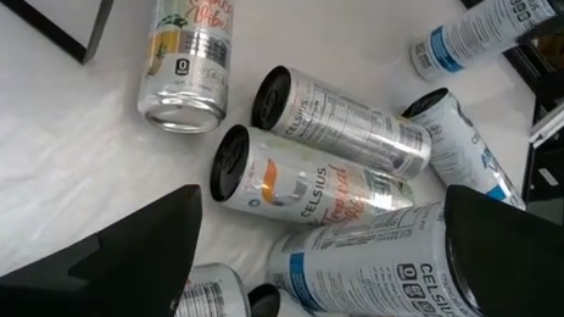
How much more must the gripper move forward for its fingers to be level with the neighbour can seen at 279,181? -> 0.138 metres.
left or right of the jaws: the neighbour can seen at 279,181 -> Left.
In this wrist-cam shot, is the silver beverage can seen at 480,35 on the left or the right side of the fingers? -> Right.
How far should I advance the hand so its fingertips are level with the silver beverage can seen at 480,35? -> 0.319 metres.
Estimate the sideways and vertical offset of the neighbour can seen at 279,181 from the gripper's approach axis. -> 0.014 metres left, then 0.064 metres down.
